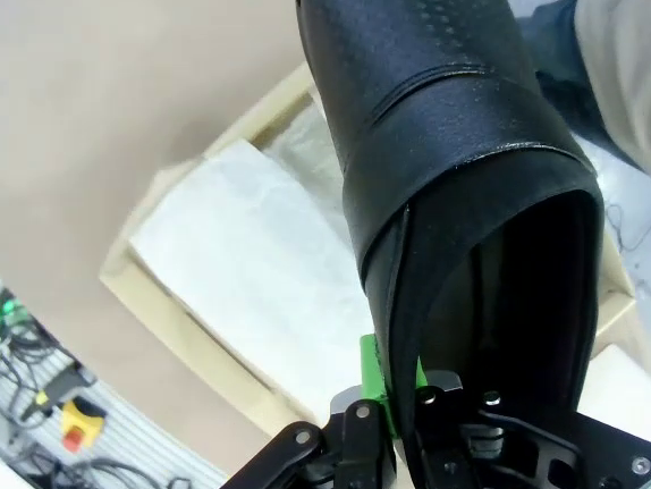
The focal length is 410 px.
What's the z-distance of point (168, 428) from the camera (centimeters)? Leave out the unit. 52.9
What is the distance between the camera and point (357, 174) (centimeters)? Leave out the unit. 11.1
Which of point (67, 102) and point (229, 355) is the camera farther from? point (229, 355)
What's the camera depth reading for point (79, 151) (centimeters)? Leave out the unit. 38.8
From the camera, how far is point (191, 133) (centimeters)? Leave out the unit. 38.1
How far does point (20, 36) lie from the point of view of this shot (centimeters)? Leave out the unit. 33.8
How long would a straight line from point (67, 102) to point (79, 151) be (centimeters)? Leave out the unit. 5.7
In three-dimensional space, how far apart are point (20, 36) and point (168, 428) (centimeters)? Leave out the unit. 55.8
